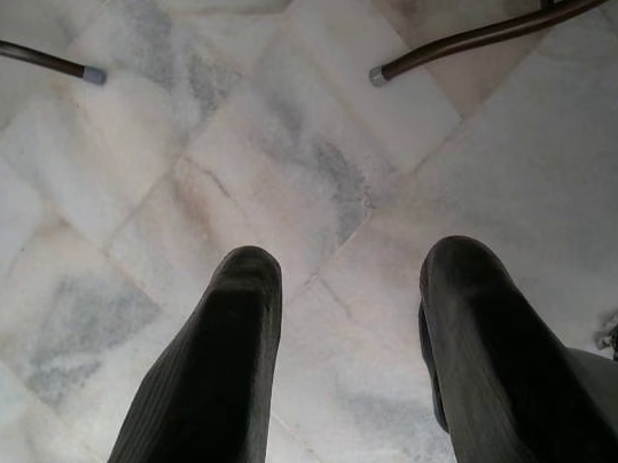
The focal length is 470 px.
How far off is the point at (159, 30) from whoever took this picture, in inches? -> Looks like 28.8 in.
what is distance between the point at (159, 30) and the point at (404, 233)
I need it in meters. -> They're about 0.485 m apart.
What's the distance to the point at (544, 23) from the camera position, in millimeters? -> 569 mm from the camera.
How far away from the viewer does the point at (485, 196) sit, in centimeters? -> Roughly 61.8 cm.
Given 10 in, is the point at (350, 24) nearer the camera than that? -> Nope
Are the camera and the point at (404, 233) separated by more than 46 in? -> Nope
